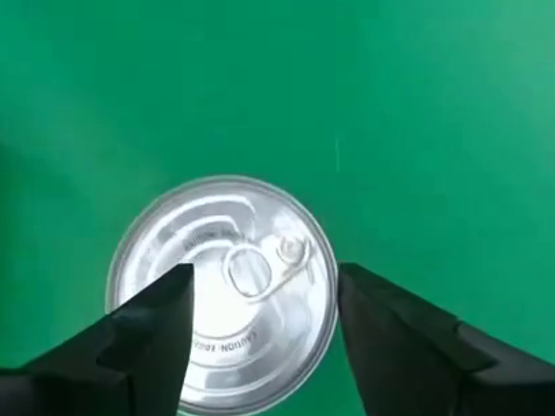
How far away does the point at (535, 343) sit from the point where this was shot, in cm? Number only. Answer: 17.1
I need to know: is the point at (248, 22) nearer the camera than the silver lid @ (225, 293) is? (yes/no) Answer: No.
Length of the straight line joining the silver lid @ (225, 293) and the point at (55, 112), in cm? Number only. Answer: 15.7
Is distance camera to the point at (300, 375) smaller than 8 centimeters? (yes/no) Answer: No.
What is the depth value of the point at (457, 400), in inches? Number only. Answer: 2.5
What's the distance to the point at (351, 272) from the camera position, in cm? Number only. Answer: 10.4
